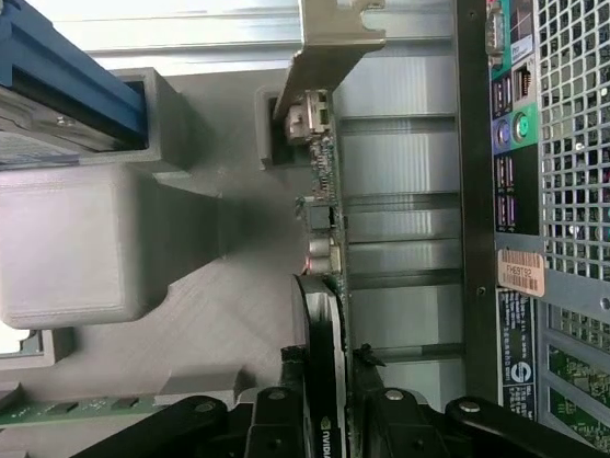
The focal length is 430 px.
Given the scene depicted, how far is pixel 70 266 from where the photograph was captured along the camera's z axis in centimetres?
7.5

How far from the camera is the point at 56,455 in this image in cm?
21.3

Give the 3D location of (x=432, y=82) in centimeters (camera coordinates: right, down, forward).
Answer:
(6.6, -7.6, 22.2)

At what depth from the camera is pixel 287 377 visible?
127 millimetres

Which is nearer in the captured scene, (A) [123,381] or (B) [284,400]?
(B) [284,400]

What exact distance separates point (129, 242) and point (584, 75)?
148mm

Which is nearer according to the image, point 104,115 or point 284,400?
point 284,400

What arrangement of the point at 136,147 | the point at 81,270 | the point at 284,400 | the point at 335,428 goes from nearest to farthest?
the point at 81,270
the point at 284,400
the point at 335,428
the point at 136,147

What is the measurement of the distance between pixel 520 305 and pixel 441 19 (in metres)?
0.150

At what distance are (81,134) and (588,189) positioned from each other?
0.172m

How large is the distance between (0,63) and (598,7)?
0.544ft

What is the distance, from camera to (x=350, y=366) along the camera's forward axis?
0.139m

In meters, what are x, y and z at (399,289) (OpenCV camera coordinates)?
(0.049, 0.032, 0.225)

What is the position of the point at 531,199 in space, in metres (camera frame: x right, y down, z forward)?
(0.093, -0.012, 0.175)

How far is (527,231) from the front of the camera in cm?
17.8

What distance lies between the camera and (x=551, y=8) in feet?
0.510

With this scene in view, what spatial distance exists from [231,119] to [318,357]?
0.128 meters

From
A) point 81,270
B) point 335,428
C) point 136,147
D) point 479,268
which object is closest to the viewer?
point 81,270

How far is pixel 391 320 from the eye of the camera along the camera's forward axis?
0.225 metres

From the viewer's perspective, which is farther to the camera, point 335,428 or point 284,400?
point 335,428

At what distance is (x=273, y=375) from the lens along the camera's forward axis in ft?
0.717

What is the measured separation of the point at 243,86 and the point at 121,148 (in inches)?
2.82

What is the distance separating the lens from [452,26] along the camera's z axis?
0.681 feet
